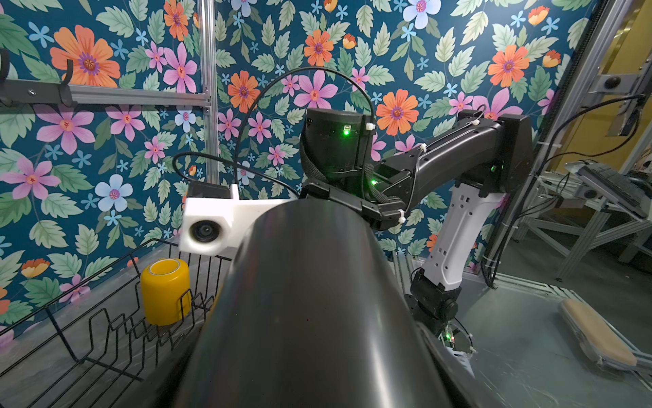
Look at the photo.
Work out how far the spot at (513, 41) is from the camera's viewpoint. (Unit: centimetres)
56.9cm
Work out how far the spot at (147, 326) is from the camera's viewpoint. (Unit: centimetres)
46.5cm
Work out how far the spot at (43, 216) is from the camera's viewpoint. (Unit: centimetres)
44.1cm
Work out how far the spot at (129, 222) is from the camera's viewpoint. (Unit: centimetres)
61.5cm
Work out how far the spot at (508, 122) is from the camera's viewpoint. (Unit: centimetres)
32.1cm
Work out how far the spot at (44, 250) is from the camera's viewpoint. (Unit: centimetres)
45.1cm
